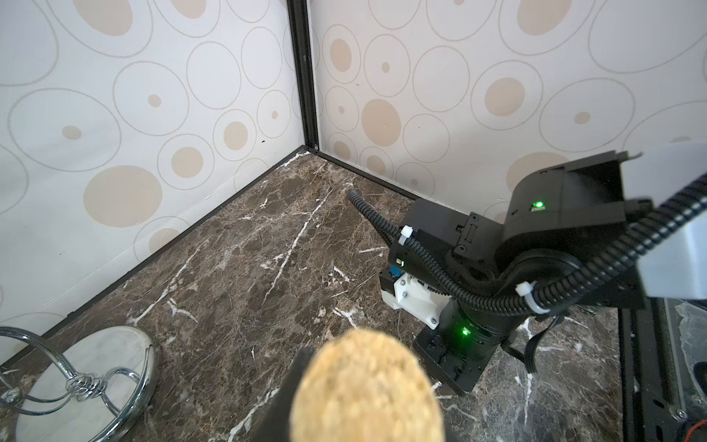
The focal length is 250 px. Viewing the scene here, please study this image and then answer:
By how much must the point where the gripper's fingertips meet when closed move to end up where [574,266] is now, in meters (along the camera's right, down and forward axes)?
(0.116, -0.028, 0.032)

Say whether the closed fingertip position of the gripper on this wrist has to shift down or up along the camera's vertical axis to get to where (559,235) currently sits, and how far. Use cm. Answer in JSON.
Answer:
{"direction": "up", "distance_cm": 4.3}

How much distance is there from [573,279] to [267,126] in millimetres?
610

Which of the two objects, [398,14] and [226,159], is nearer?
[398,14]

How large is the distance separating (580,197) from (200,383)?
43.7 centimetres

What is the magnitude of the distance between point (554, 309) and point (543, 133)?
1.286 feet

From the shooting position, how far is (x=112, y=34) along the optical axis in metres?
0.326

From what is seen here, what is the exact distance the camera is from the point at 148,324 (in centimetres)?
37.8

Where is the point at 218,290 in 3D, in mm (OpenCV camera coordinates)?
(-222, 110, 414)

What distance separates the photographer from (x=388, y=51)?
472 millimetres

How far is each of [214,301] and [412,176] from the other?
1.592 ft

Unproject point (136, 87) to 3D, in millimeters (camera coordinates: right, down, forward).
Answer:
(-320, -184, 369)

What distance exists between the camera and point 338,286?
419 mm

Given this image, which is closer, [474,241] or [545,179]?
[545,179]

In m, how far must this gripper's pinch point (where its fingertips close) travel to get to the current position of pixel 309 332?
0.303

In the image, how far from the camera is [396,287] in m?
0.303

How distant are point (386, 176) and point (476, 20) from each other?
0.351 metres

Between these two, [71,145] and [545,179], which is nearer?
[545,179]

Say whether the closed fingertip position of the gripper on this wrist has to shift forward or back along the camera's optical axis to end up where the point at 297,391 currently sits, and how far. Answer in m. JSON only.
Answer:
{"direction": "back", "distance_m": 0.023}

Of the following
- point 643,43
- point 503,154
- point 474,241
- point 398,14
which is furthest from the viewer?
point 503,154

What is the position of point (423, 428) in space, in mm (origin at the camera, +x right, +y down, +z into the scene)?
(19, 50, 63)

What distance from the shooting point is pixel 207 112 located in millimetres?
468

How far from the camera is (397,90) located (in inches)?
19.97

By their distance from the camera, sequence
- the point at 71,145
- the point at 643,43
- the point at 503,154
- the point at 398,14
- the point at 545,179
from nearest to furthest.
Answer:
the point at 545,179 < the point at 643,43 < the point at 71,145 < the point at 398,14 < the point at 503,154

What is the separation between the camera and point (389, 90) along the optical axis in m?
0.516

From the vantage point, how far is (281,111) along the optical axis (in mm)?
607

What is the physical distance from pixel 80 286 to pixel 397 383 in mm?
575
